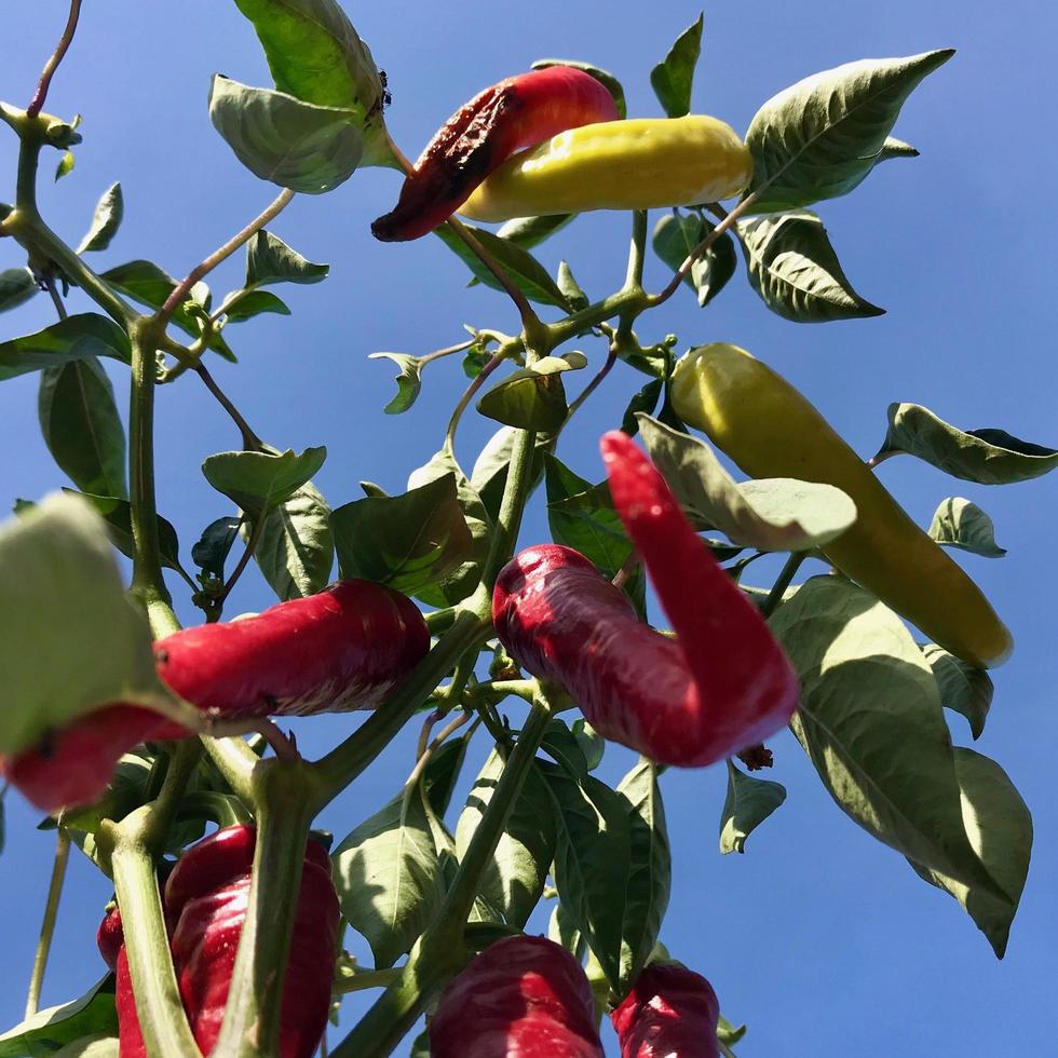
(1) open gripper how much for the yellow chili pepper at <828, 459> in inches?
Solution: 1.0
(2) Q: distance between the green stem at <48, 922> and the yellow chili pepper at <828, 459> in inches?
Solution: 9.5
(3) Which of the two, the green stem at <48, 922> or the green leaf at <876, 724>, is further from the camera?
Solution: green stem
